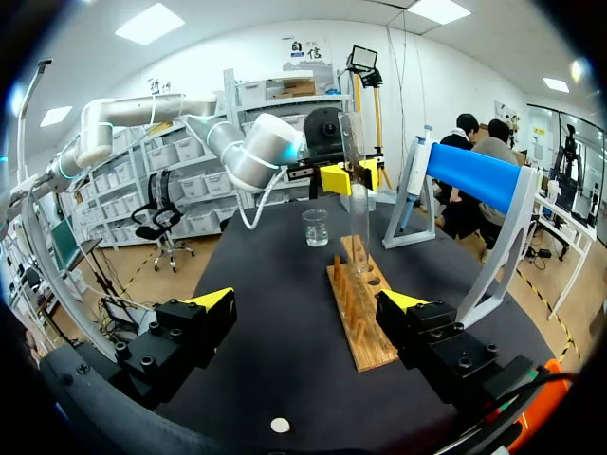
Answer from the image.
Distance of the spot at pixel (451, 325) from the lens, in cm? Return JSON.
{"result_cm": 6.0}
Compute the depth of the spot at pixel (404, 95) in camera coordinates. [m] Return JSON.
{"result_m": 2.056}
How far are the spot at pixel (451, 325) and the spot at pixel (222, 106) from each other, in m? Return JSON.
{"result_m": 2.163}
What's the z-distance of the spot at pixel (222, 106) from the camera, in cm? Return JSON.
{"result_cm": 162.4}
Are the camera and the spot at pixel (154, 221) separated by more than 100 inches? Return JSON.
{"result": false}
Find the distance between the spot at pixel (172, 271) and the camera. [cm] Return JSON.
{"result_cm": 166.3}
